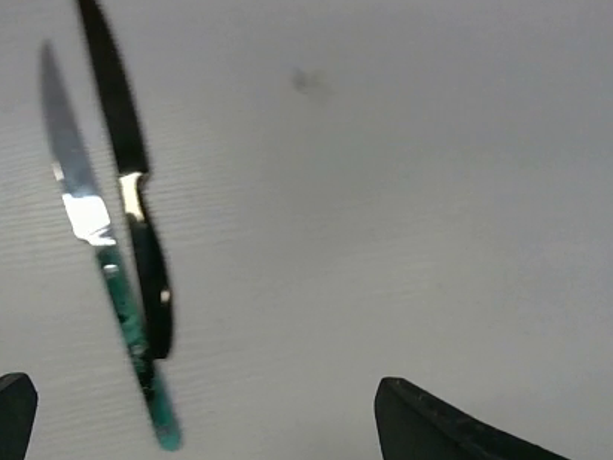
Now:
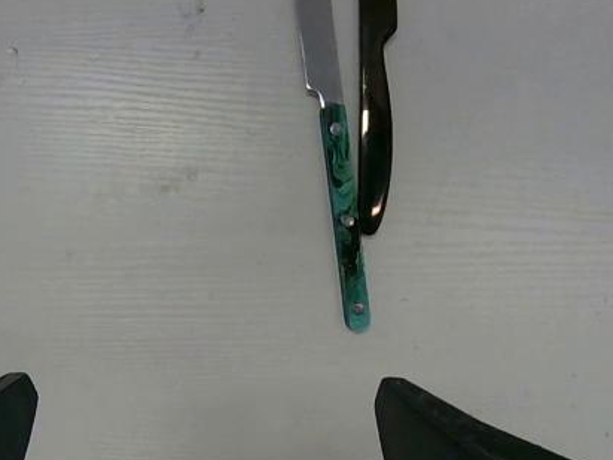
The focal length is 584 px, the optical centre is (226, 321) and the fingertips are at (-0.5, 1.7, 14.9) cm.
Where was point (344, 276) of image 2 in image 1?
[147, 402]
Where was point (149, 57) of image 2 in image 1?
out of view
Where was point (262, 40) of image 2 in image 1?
[34, 203]
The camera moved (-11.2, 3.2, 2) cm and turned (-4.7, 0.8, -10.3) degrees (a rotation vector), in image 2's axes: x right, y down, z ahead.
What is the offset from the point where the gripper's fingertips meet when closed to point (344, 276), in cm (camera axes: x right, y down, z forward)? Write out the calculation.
Same point in image 1: (147, 402)
Lens distortion: small
Without the rotation = (147, 402) rotated by (4.7, -0.8, 10.3) degrees = (130, 338)
Parallax in x = 130 − 344 = -214 px
Pixels from centre = 130 − 226 = -96 px
Depth = (focal length × move right − pixels from centre × move ahead) / parallax = (584 × (-11.2) − (-96) × 2) / (-214) = (-6540.8 − (-192)) / (-214) = -6348.8 / (-214) = 29.7 cm
Right of the camera = (x − centre x) × depth / focal length = (344 − 226) × 29.7 / 584 = 6.0 cm
Down from the camera = (y − centre y) × depth / focal length = (276 − 321) × 29.7 / 584 = -2.3 cm
Offset = (right, down, depth) − fingertips = (6.0, -2.3, 29.7) − (-0.5, 1.7, 14.9) = (6.5, -4.0, 14.8) cm
Between the fingers? no
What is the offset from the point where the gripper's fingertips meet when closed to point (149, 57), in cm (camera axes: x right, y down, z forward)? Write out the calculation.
Same point in image 1: out of view, so can't triangulate
Estimated depth ≈ 29.0 cm
Right of the camera = (x − centre x) × depth / focal length = (149 − 226) × 29.0 / 584 = -3.8 cm
Down from the camera = (y − centre y) × depth / focal length = (57 − 321) × 29.0 / 584 = -13.1 cm
Offset = (right, down, depth) − fingertips = (-3.8, -13.1, 29.0) − (-0.5, 1.7, 14.9) = (-3.3, -14.8, 14.1) cm
Between the fingers? no
